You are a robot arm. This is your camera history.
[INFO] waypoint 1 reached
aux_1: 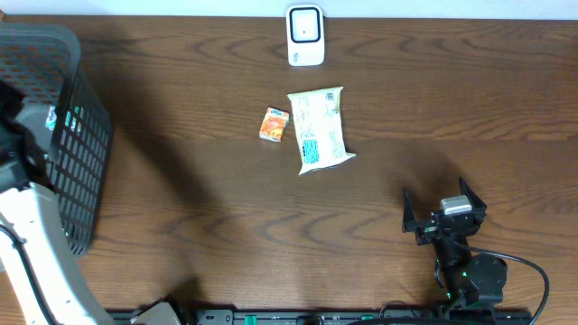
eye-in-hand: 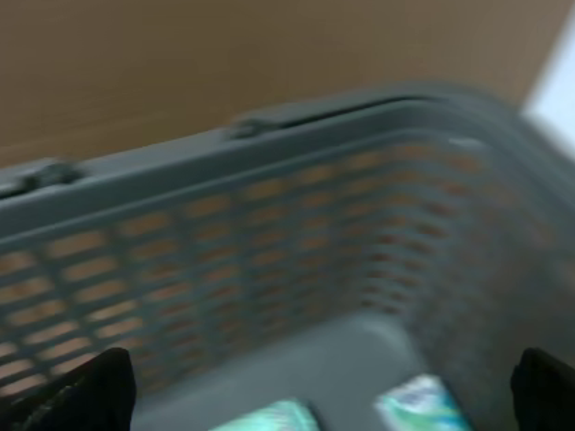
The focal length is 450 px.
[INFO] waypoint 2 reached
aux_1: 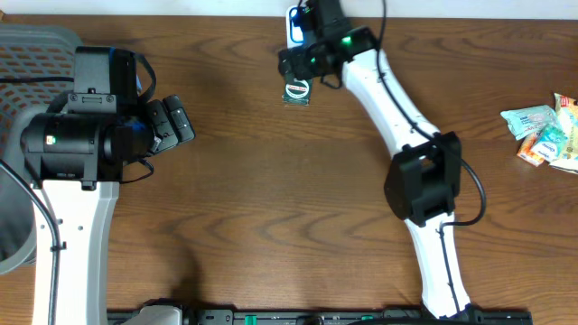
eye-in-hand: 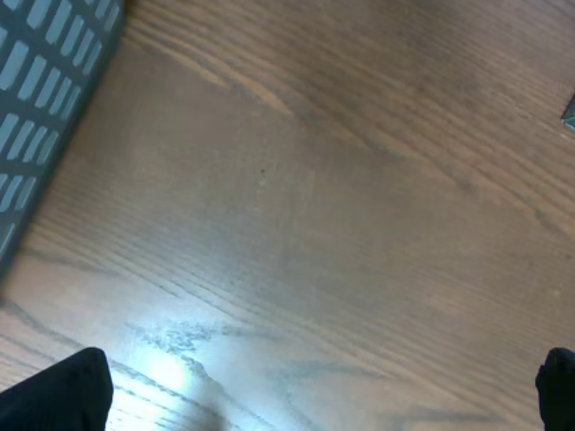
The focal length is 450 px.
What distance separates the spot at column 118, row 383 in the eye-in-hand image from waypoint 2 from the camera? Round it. The spot at column 118, row 383 in the eye-in-hand image from waypoint 2 appears at a camera distance of 0.39 meters.
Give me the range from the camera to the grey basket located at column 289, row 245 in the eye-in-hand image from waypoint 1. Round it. The distance from the camera to the grey basket located at column 289, row 245 in the eye-in-hand image from waypoint 1 is 0.33 meters.
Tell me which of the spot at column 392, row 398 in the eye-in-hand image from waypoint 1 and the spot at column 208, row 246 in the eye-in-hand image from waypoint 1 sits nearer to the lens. Between the spot at column 392, row 398 in the eye-in-hand image from waypoint 1 and the spot at column 208, row 246 in the eye-in-hand image from waypoint 1, the one closer to the camera is the spot at column 208, row 246 in the eye-in-hand image from waypoint 1.
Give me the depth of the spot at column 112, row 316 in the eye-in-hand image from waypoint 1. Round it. The distance from the camera to the spot at column 112, row 316 in the eye-in-hand image from waypoint 1 is 0.30 meters.
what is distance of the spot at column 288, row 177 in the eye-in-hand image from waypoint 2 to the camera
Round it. The range from the camera to the spot at column 288, row 177 in the eye-in-hand image from waypoint 2 is 0.39 meters.
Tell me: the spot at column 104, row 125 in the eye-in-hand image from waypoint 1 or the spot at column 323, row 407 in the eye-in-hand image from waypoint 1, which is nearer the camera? Of the spot at column 104, row 125 in the eye-in-hand image from waypoint 1 and the spot at column 323, row 407 in the eye-in-hand image from waypoint 1, the shallower in depth is the spot at column 104, row 125 in the eye-in-hand image from waypoint 1.
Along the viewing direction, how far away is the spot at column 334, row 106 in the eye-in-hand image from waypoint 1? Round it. The photo places the spot at column 334, row 106 in the eye-in-hand image from waypoint 1 at a depth of 0.26 meters.
